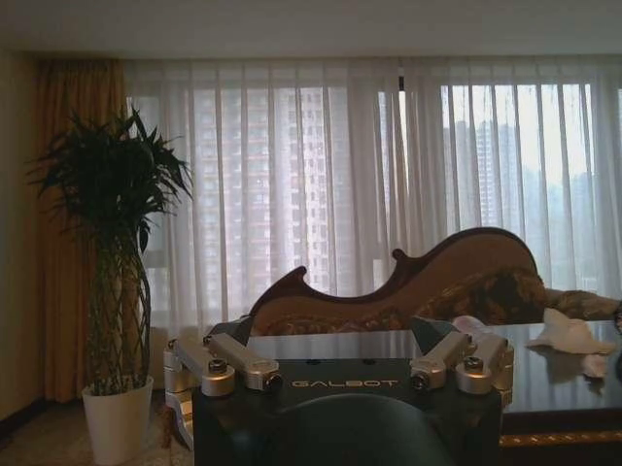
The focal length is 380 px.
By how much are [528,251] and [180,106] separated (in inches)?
96.16

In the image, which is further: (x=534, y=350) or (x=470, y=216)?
(x=470, y=216)

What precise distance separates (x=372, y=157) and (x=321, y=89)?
2.005 feet

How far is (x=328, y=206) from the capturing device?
8.937 ft

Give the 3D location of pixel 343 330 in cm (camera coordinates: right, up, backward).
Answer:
(15.1, -44.7, -184.5)

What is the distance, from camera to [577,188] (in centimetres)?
281.6

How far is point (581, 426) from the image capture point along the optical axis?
44.0cm

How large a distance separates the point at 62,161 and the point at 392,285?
179.3cm

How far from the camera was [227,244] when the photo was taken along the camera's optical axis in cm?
268.1

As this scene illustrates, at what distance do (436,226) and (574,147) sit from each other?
121.2 centimetres

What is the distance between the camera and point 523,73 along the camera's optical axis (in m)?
2.834

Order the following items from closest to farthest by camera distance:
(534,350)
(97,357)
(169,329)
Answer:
(534,350), (97,357), (169,329)

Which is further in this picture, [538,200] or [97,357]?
[538,200]

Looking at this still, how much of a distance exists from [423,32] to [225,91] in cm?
135.7

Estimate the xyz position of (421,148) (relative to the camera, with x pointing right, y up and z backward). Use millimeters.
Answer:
(798, 659, -2796)

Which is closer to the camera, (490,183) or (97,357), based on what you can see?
(97,357)

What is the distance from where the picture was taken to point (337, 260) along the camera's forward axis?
8.925 ft

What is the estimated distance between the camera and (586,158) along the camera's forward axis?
282.9 cm

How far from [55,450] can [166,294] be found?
41.23 inches

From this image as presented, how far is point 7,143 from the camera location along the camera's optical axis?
223.1 cm

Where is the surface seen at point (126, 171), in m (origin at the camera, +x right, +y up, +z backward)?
(-0.910, 0.327, -1.869)

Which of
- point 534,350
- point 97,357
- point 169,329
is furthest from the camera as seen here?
point 169,329

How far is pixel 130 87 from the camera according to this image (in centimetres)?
268.0
